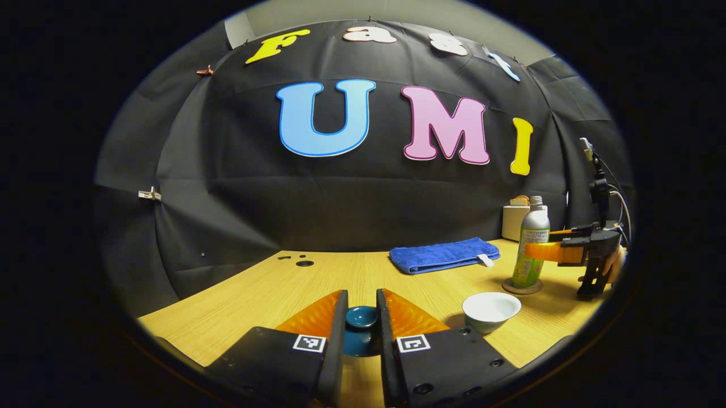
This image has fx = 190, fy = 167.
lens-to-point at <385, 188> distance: 23.3 inches.
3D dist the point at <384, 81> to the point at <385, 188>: 17.7 inches.
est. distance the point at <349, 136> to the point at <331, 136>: 2.2 inches.
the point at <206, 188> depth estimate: 19.4 inches.
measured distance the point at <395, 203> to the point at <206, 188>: 27.7 inches.
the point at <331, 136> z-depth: 20.5 inches.
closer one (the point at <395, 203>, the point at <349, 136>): The point at <349, 136>.
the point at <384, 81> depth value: 19.3 inches.
